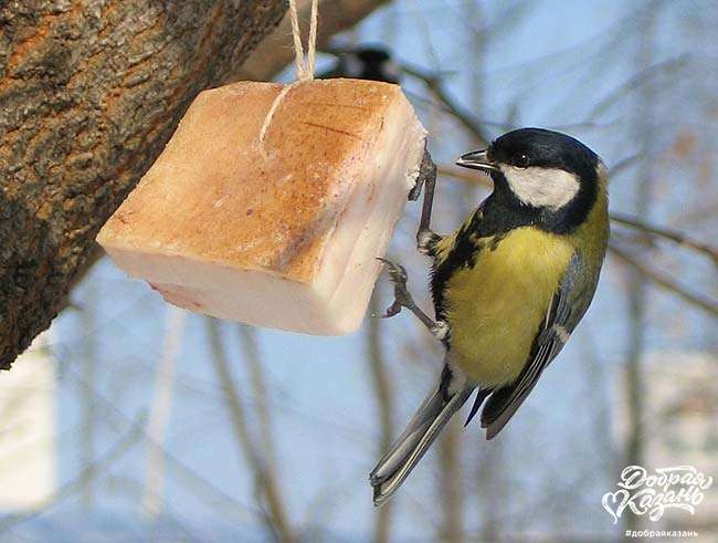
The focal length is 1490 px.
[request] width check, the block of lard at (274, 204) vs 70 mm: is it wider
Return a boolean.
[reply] True
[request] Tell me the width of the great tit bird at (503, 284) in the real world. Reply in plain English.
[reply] I'd say 63 mm.
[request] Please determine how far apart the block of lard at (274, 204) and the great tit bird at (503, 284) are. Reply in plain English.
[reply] Approximately 129 mm.
